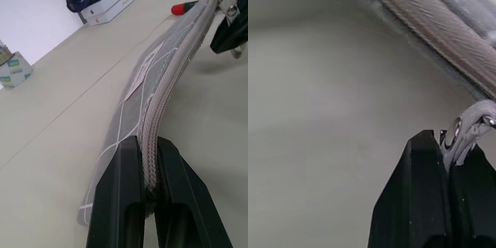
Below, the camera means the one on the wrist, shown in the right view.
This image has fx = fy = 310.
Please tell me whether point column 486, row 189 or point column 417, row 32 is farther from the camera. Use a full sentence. Between point column 486, row 189 and point column 417, row 32, the more distant from the lens is point column 417, row 32.
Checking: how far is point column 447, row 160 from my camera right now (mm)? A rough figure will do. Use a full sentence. The distance from the camera to point column 447, row 160 is 72 millimeters.
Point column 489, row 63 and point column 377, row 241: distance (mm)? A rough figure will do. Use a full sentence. The vector from point column 489, row 63 to point column 377, row 241 has a length of 53 millimeters.
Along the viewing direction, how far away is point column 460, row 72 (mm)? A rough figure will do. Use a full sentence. Judging by eye, point column 460, row 72 is 84 millimeters from the camera.
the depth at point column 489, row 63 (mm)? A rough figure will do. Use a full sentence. Point column 489, row 63 is at a depth of 81 millimeters.
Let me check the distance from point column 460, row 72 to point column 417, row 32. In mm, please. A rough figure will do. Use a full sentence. The distance of point column 460, row 72 from point column 417, row 32 is about 17 millimeters.
